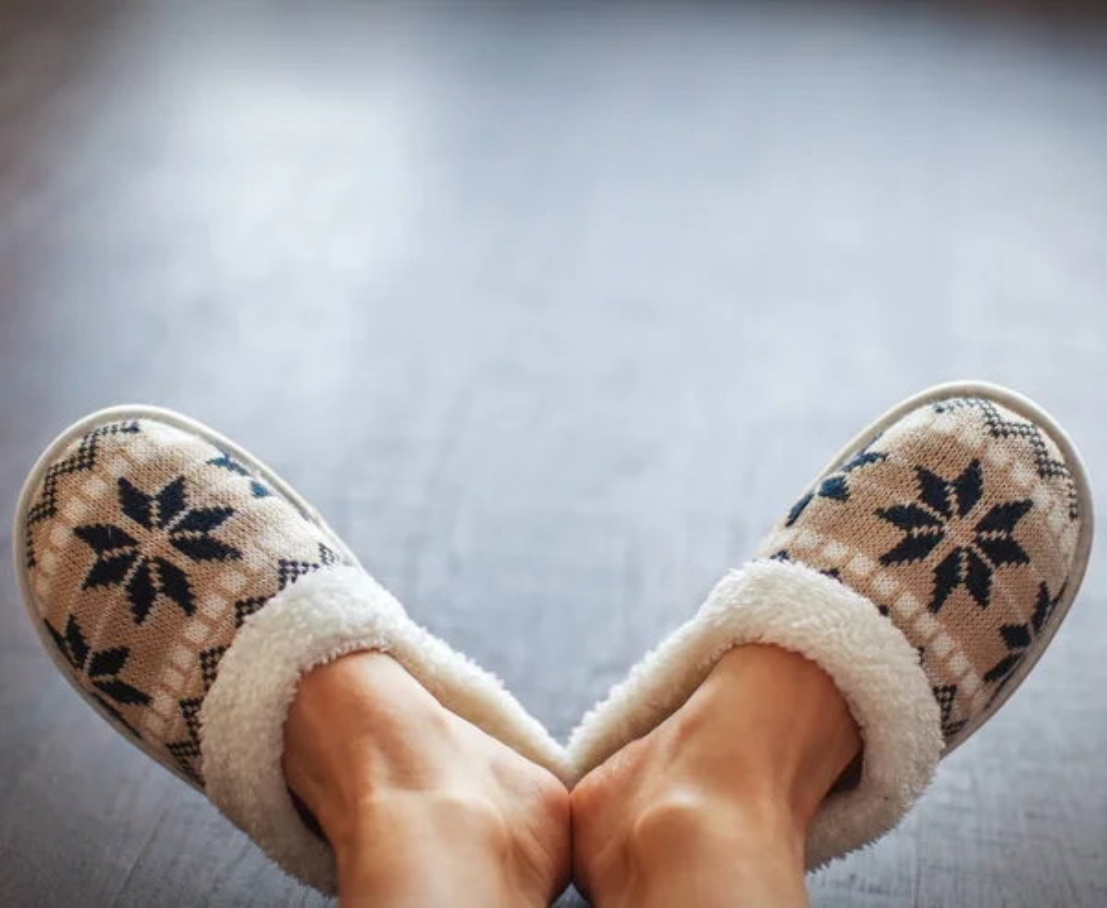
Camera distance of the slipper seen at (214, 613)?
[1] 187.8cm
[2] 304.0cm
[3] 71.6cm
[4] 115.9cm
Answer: [3] 71.6cm
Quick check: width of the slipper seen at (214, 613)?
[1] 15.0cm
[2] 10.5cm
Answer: [2] 10.5cm
